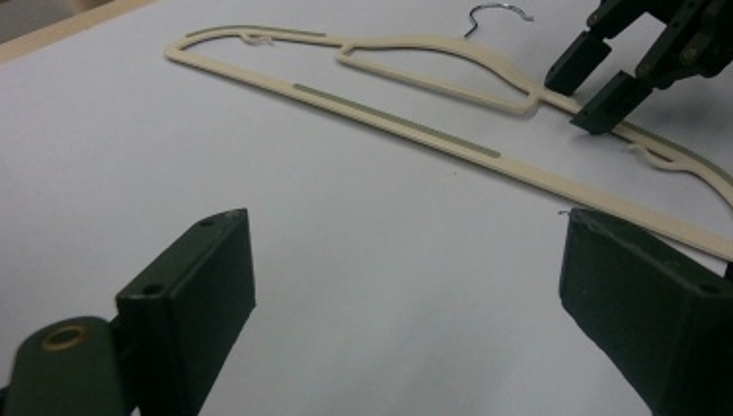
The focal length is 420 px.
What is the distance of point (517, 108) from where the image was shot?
0.913 ft

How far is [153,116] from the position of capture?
29.1 cm

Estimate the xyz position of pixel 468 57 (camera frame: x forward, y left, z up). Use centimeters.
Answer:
(32.6, -8.0, 11.7)

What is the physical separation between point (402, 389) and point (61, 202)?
215 mm

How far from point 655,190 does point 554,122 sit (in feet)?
0.239

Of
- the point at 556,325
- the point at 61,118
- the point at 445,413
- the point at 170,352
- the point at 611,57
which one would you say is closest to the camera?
the point at 170,352

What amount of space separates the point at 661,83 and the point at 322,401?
0.762ft

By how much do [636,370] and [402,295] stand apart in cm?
12.4

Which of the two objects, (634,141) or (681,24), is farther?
(634,141)

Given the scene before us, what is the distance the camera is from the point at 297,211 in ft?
0.755

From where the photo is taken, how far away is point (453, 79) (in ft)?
1.005

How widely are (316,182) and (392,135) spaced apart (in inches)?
2.38

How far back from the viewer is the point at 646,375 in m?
0.073

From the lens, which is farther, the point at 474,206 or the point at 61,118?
the point at 61,118

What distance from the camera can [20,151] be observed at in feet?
0.892

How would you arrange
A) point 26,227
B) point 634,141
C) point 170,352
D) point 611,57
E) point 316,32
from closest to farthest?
point 170,352 → point 26,227 → point 634,141 → point 611,57 → point 316,32

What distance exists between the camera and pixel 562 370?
0.170 meters

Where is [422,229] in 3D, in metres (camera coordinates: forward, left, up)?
(0.219, -0.029, -0.011)

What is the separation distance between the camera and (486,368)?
0.562ft

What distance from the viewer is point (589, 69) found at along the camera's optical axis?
273 millimetres

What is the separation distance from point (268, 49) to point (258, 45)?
0.47 inches

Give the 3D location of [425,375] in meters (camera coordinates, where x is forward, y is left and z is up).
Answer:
(0.170, -0.024, -0.068)
